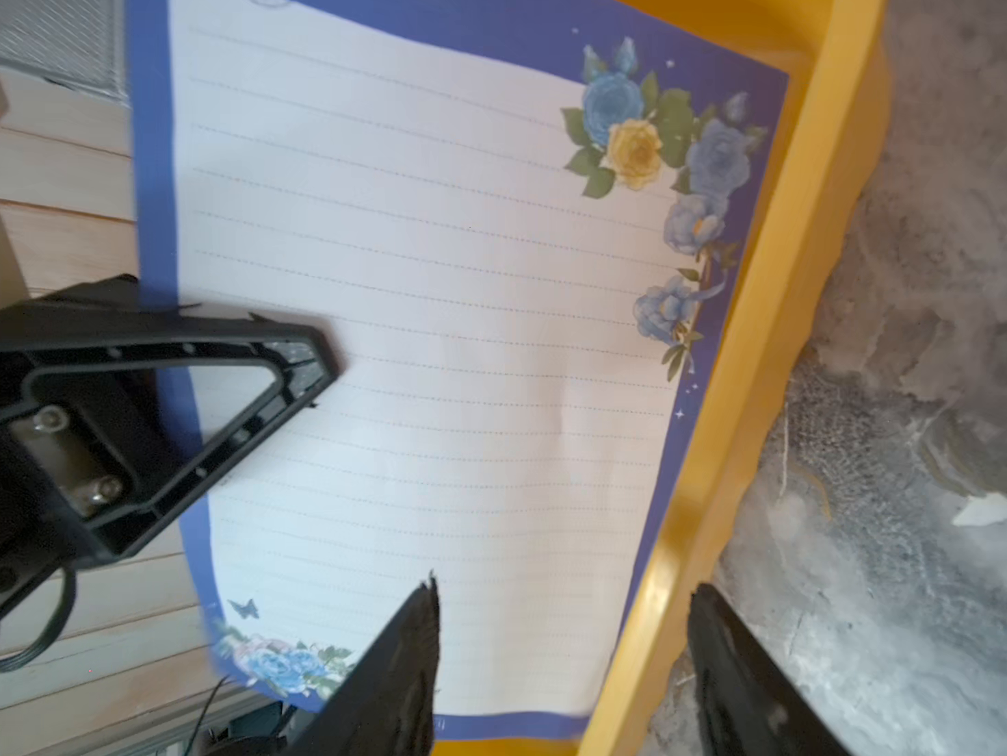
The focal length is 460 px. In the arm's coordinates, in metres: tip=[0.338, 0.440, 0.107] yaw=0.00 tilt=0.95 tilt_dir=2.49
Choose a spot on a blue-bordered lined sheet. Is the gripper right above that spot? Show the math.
Blue-bordered lined sheet: at (434, 304)
Going straight down, the gripper lands at: (764, 526)
Offset right in the picture ≈ -0.047 m
Offset up in the picture ≈ 0.065 m
Picture right, in the arm's axes = (cos(yaw), sin(yaw)) = (cos(0.00), sin(0.00)) = (1.000, 0.000)
Picture up, in the arm's axes = (-sin(yaw), cos(yaw)) = (0.000, 1.000)
Move = offset right × picture right + offset up × picture up = -0.047 × (1.000, 0.000) + 0.065 × (0.000, 1.000) = (-0.047, 0.065) m
New position = tip + move = (0.338, 0.440) + (-0.047, 0.065) = (0.291, 0.505) m
Distance to move = √((-0.047)² + 0.065²) = 0.080 m
Lined up (within 0.02 m)? 0.080 ≥ 0.02, so no
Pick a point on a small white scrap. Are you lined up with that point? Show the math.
Small white scrap: at (984, 509)
Going straight down, the gripper lands at: (764, 526)
Offset right in the picture ≈ 0.055 m
Offset up in the picture ≈ 0.016 m
Picture right, in the arm's axes = (cos(yaw), sin(yaw)) = (cos(0.00), sin(0.00)) = (1.000, 0.000)
Picture up, in the arm's axes = (-sin(yaw), cos(yaw)) = (0.000, 1.000)
Move = offset right × picture right + offset up × picture up = 0.055 × (1.000, 0.000) + 0.016 × (0.000, 1.000) = (0.055, 0.016) m
New position = tip + move = (0.338, 0.440) + (0.055, 0.016) = (0.393, 0.456) m
Distance to move = √(0.055² + 0.016²) = 0.057 m
Lined up (within 0.02 m)? 0.057 ≥ 0.02, so no
